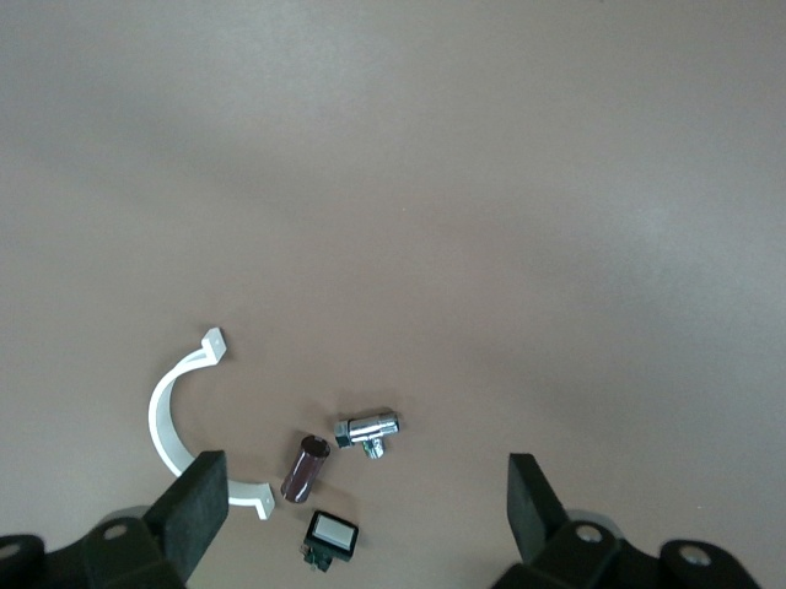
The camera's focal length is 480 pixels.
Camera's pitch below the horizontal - 72 degrees
